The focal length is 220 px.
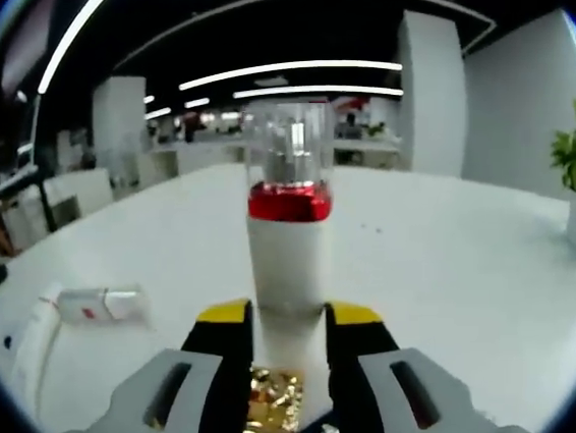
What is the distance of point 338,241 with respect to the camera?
11.95 inches

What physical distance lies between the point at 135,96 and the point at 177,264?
4.196 metres

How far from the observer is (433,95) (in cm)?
184.8

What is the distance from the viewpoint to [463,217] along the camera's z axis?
1.176ft

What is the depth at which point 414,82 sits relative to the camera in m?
1.849

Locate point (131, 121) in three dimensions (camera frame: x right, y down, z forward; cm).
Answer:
(-275.1, -162.2, 279.1)

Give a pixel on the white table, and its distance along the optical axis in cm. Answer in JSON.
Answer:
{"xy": [455, 269], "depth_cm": 21.4}

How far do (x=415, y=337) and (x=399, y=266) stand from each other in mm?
110

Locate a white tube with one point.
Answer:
(30,343)

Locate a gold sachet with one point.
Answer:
(270,402)

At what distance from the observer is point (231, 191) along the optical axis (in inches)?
22.64

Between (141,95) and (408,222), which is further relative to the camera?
(141,95)

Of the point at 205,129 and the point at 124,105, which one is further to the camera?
the point at 205,129

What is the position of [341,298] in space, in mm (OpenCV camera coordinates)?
(53, 82, 201)

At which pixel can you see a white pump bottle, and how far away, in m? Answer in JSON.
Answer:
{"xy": [288, 255], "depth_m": 0.093}

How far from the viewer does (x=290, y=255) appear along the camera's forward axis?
9.3 cm

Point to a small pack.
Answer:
(102, 306)

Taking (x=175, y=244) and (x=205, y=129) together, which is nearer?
(x=175, y=244)

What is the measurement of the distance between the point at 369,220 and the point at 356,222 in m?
0.027

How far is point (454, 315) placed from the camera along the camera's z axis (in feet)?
0.496

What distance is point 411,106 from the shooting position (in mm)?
2012

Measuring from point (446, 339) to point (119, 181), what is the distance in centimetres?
406.7
